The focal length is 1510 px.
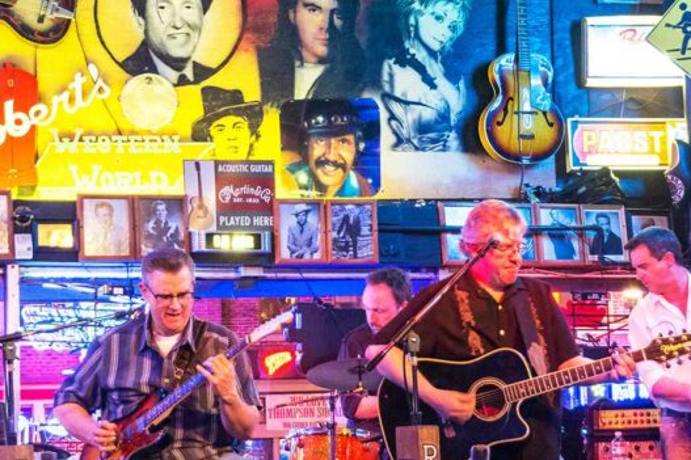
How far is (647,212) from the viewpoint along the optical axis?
33.6ft

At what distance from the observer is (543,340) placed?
5578 millimetres

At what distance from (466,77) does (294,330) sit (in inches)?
106

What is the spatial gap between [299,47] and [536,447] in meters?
5.56

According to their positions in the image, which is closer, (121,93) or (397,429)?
(397,429)

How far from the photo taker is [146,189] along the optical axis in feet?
33.3

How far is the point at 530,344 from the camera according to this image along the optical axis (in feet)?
18.1

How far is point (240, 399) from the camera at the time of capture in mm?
5830

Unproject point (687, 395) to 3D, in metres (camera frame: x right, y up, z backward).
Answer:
(1.51, -0.73, -6.60)

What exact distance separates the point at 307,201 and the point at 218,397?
3374 mm

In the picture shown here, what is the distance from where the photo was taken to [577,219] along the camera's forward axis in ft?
31.7

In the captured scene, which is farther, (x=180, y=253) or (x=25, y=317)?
(x=25, y=317)

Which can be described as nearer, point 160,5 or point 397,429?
point 397,429

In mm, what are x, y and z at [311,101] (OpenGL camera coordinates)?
(-230, 873, -10293)

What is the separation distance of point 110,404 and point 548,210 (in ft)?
14.3

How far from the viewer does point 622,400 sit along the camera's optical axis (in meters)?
8.41

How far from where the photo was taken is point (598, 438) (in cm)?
823

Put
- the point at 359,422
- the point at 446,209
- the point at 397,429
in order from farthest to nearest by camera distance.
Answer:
1. the point at 446,209
2. the point at 359,422
3. the point at 397,429

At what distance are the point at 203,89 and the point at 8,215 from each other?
1.92 meters

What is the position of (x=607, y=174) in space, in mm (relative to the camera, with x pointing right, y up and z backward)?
(1772, 372, -10144)

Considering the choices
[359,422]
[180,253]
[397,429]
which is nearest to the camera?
[397,429]

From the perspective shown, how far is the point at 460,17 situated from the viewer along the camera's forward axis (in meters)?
10.6

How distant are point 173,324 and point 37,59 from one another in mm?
4658
